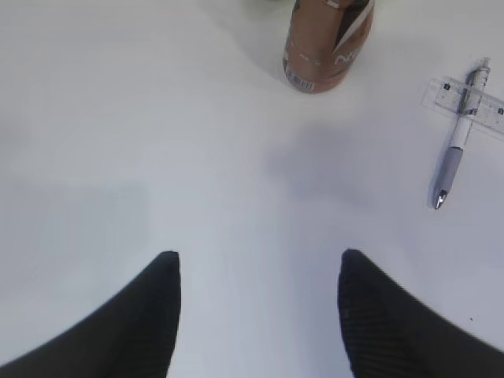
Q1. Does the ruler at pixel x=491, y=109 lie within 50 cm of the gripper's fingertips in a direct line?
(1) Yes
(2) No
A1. 1

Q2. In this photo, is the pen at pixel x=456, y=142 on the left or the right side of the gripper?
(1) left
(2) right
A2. 2

